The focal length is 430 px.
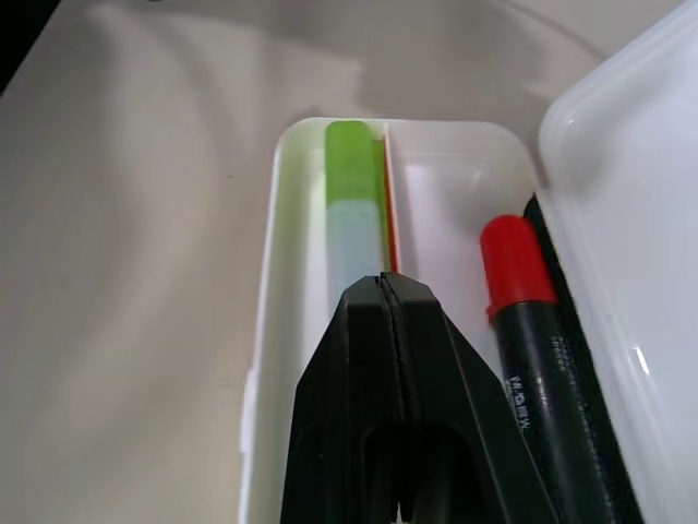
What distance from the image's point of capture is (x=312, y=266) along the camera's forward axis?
0.465 feet

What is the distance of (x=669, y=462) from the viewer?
100 millimetres

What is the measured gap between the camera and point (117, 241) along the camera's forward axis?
0.14 meters

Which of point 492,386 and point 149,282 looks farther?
point 149,282

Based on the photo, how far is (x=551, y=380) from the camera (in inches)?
4.53

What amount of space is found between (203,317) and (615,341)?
0.383 feet

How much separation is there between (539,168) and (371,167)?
0.07 meters

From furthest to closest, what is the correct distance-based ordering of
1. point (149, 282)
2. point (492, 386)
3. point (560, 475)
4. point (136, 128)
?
point (136, 128)
point (149, 282)
point (560, 475)
point (492, 386)

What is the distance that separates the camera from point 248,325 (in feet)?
0.42

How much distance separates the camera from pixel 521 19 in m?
0.23

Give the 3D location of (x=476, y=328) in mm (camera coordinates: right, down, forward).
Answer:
(42, 20, 135)

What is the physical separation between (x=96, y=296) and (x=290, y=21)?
0.17m

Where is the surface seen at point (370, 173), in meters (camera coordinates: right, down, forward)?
(0.009, -0.030, 0.141)

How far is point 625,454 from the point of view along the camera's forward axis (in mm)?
105

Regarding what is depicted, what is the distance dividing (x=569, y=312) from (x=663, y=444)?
3.9 cm

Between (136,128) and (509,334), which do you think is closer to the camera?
(509,334)

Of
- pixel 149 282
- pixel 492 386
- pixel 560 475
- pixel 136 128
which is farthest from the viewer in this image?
pixel 136 128

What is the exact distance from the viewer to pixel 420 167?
0.17 meters

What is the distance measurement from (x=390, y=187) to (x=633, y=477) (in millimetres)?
103

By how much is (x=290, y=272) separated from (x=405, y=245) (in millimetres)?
40

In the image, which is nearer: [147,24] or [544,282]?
[544,282]

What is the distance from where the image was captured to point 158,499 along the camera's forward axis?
0.336 ft

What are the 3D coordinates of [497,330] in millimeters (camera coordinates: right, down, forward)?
(47, 20, 129)
